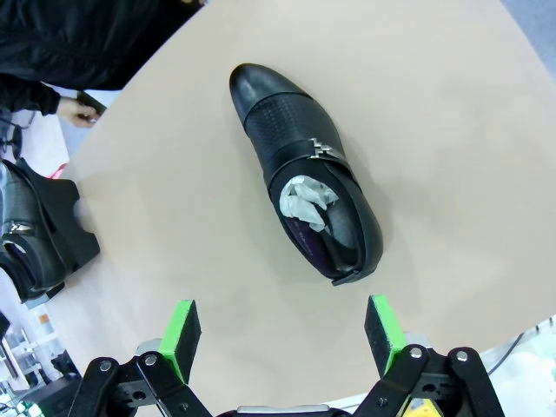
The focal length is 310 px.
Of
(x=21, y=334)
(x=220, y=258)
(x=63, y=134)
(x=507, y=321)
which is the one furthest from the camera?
(x=21, y=334)

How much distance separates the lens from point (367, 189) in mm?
343

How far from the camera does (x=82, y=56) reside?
0.478m

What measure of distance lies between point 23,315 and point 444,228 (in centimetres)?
424.5

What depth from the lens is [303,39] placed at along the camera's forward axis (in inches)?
13.30

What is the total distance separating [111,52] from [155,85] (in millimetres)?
213

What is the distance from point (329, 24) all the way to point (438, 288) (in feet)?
1.102

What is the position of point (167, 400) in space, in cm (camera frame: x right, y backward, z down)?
(-3.1, -7.3, 5.1)

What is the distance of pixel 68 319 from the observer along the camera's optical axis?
2.225 feet

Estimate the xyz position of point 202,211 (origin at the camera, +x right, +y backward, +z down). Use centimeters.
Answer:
(-10.6, -43.5, -0.6)

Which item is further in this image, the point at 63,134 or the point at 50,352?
the point at 50,352

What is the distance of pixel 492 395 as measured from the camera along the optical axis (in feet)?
0.206

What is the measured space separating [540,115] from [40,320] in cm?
378.9

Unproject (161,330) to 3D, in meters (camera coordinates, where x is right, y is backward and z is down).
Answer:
(-0.213, -0.521, 0.209)

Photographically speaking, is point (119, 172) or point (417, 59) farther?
point (119, 172)

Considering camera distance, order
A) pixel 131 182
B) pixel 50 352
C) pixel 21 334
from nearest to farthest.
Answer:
pixel 131 182
pixel 50 352
pixel 21 334

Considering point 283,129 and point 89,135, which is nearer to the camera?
point 283,129

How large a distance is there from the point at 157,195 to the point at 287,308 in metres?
0.258

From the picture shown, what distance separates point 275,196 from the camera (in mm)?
286

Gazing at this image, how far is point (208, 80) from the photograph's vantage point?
0.396 m

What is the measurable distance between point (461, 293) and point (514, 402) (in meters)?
0.244

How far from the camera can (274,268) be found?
407 mm

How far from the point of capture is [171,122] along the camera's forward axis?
0.431 meters
